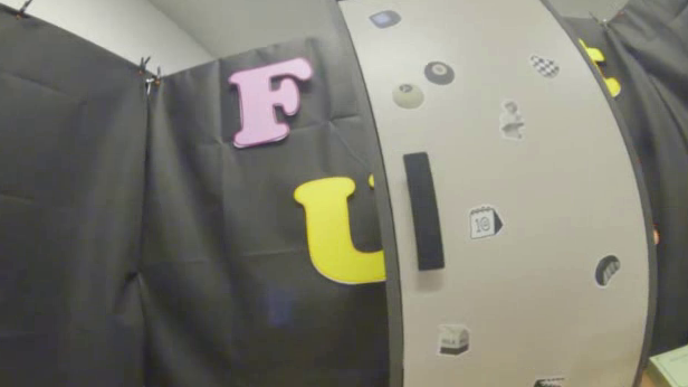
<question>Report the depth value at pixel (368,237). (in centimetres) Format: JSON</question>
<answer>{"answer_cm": 91.0}</answer>
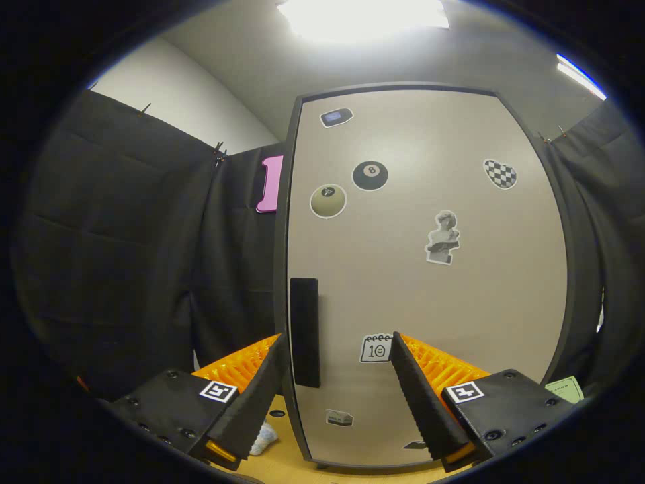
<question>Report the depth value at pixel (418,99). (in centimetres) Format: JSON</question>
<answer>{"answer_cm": 24.4}</answer>
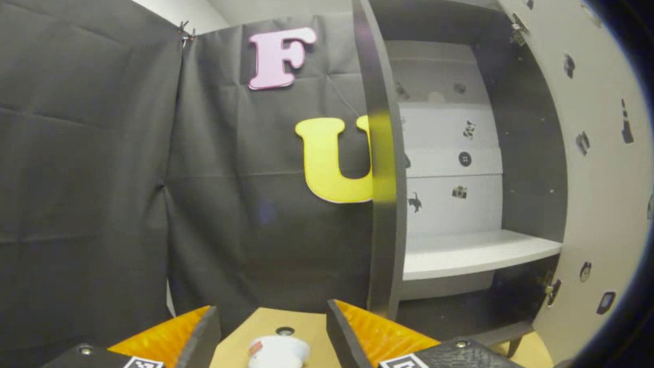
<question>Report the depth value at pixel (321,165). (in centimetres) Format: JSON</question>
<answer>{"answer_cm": 83.9}</answer>
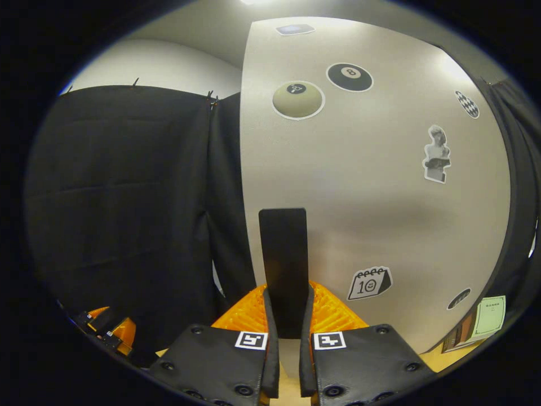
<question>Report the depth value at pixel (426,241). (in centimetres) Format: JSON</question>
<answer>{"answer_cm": 12.3}</answer>
